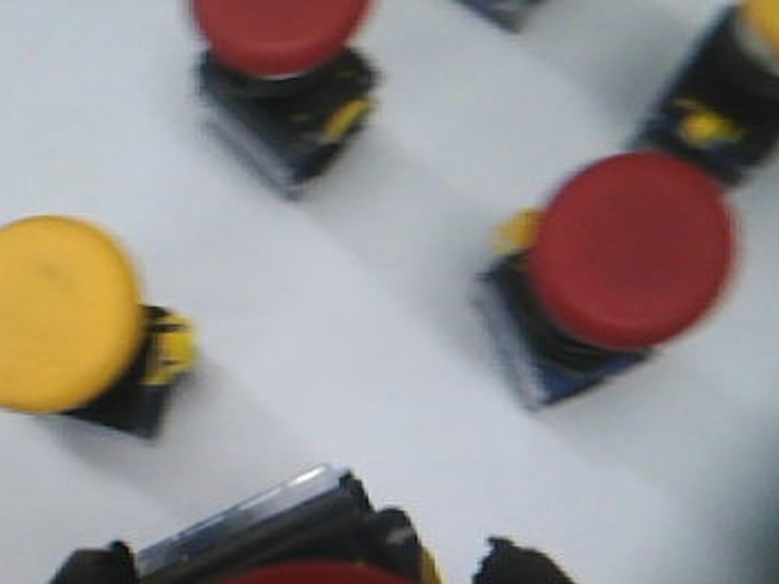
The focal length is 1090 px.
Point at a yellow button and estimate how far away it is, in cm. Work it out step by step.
Position in the image: (43, 300)
Endpoints: (44, 216), (44, 411)
Apparent span = 411 - 216 = 195 px
True span: about 3.7 cm
Distance from the camera = focal length * true span / apparent span = 1090 * 3.7 / 195 = 20.7 cm
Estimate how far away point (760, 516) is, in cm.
26.6
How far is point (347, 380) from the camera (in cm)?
27.5
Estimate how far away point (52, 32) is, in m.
0.294
